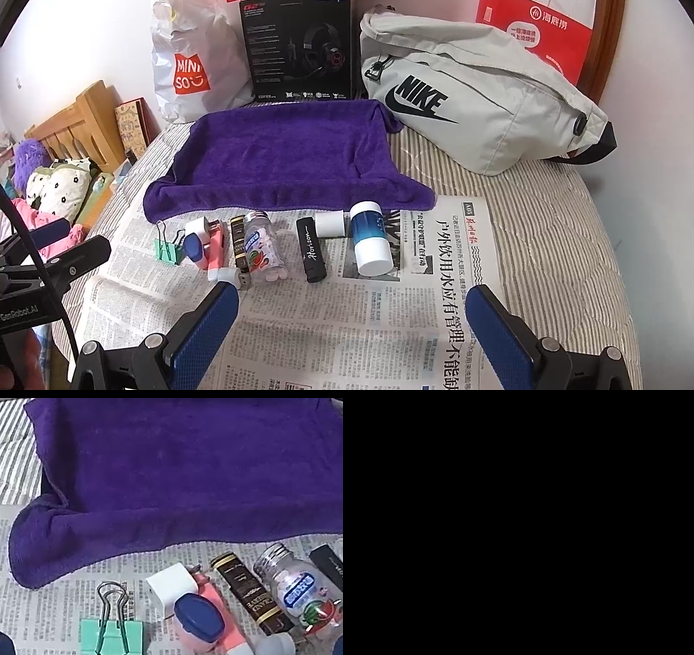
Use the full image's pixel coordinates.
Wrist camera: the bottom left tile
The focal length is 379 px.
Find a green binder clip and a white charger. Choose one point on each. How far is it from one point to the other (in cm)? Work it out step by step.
Green binder clip: at (113, 636), depth ~ 24.0 cm
White charger: at (170, 591), depth ~ 25.4 cm
Difference across the image ~ 4.7 cm
Depth difference = 25.4 - 24.0 = 1.4 cm
Distance = sqrt(difference across the image**2 + depth difference**2) = sqrt(4.7**2 + 1.4**2) = 4.9 cm
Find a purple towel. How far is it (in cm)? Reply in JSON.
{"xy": [205, 456], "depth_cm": 38.2}
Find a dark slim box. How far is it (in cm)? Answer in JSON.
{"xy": [252, 594], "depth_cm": 27.5}
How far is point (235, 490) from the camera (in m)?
0.351
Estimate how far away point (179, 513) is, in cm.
28.6
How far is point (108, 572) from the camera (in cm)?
28.8
